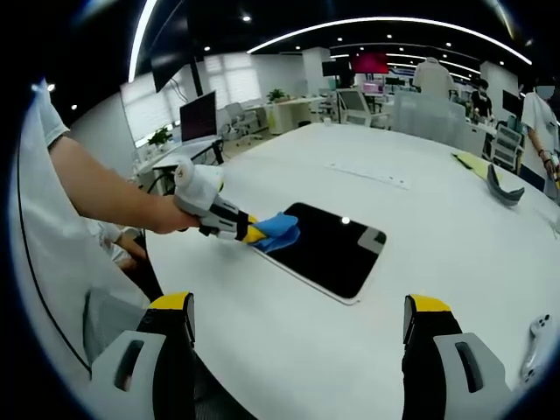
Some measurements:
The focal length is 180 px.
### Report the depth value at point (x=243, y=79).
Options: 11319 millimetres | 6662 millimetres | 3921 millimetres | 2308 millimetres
3921 millimetres

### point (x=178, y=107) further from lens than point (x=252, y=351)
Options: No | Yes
Yes

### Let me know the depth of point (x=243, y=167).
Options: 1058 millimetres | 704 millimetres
704 millimetres

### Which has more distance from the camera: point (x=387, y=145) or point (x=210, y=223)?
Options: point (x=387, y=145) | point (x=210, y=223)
point (x=387, y=145)

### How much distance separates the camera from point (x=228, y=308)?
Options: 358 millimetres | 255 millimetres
255 millimetres

